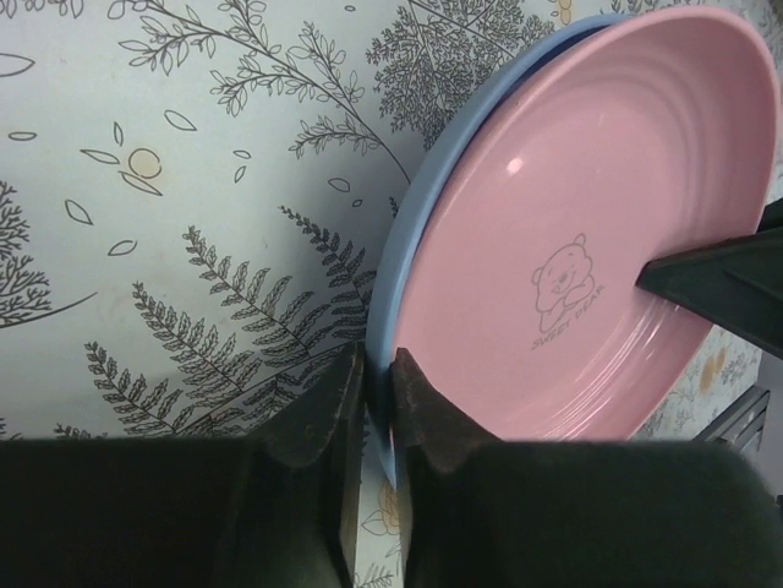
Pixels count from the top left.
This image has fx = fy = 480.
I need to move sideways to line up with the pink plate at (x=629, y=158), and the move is 9.7 cm right.
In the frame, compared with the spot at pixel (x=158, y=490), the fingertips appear higher.
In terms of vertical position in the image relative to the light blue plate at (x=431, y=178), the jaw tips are further down.
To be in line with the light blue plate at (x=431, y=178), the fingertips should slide 1.3 cm right.
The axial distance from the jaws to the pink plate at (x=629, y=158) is 7.8 cm.
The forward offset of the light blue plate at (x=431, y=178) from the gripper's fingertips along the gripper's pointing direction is 1.6 cm.
